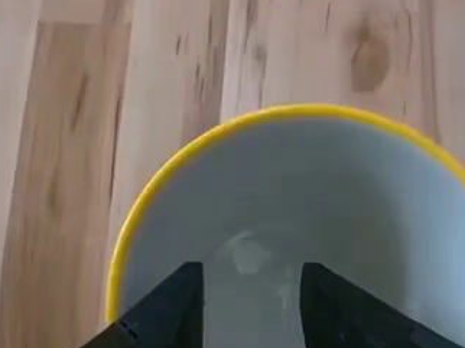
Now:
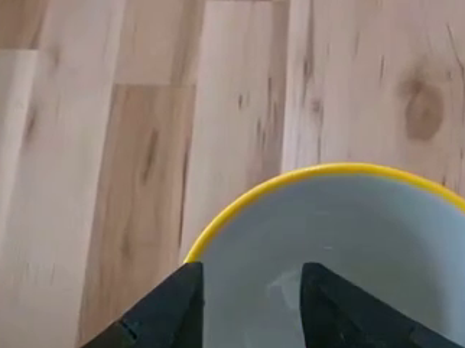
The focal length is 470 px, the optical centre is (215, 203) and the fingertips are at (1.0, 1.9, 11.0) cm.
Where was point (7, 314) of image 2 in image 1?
out of view
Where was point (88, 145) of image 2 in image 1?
[10, 88]
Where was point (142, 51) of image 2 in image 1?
out of view
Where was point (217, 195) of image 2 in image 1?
[151, 145]
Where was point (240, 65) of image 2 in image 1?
[179, 5]
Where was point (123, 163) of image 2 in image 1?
[50, 109]
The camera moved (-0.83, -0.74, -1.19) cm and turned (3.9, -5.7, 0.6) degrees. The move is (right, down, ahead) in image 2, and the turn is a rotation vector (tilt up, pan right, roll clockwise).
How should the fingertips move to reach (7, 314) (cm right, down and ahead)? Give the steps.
Same point in image 1: out of view, so can't triangulate
Depth by eye: about 22.0 cm
Right of the camera = (x - centre x) * depth / focal length = (7 - 215) * 22.0 / 470 = -9.7 cm
Down from the camera = (y - centre y) * depth / focal length = (314 - 203) * 22.0 / 470 = 5.2 cm
From the fingertips = (right, down, depth) - fingertips = (-9.7, 5.2, 22.0) - (1.0, 1.9, 11.0) = (-10.7, 3.3, 11.0) cm
Is that point where the fingertips would close? no
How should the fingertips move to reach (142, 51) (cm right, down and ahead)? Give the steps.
Same point in image 1: out of view, so can't triangulate
Depth by eye: about 24.4 cm
Right of the camera = (x - centre x) * depth / focal length = (142 - 215) * 24.4 / 470 = -3.8 cm
Down from the camera = (y - centre y) * depth / focal length = (51 - 203) * 24.4 / 470 = -7.9 cm
From the fingertips = (right, down, depth) - fingertips = (-3.8, -7.9, 24.4) - (1.0, 1.9, 11.0) = (-4.8, -9.8, 13.4) cm
Is that point where the fingertips would close? no
